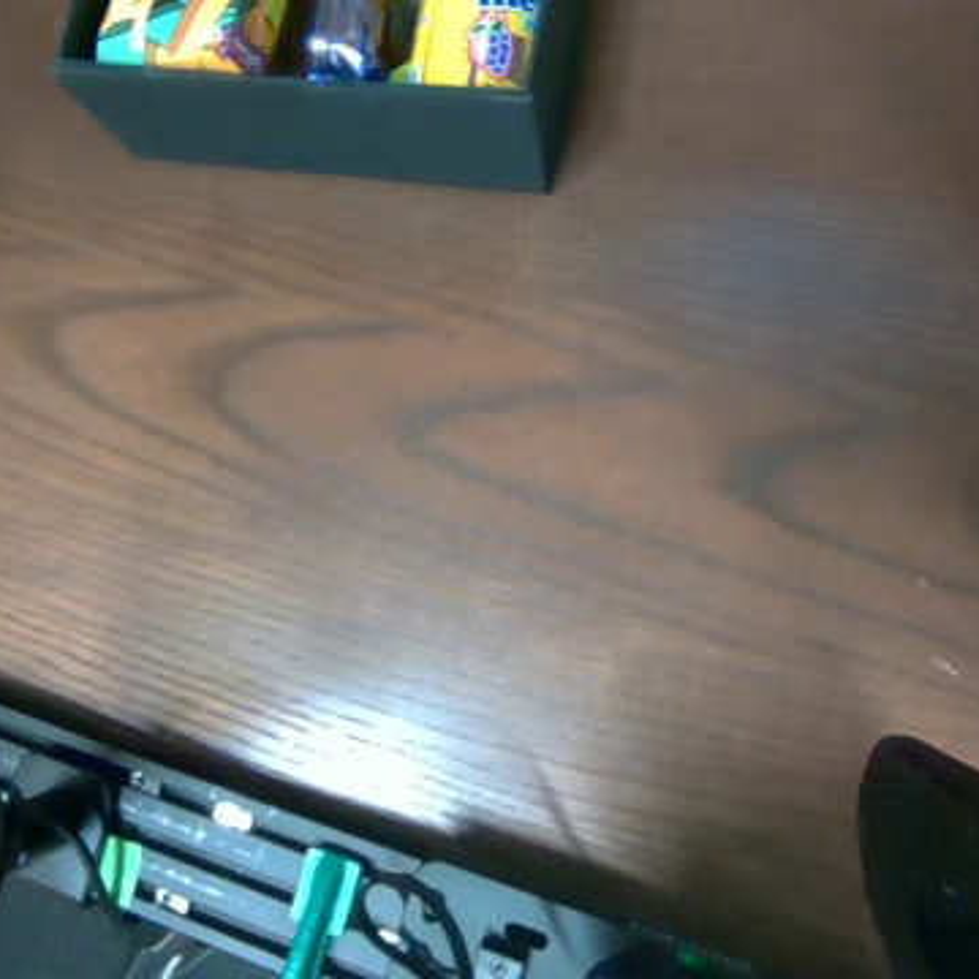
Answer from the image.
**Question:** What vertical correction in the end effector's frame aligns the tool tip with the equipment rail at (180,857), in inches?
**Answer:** Shift 8.6 inches down.

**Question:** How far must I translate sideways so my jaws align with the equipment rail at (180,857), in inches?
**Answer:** Maybe 3.9 inches left.

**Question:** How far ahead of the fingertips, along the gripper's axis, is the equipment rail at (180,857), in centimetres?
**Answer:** The equipment rail at (180,857) is 19.2 centimetres ahead.

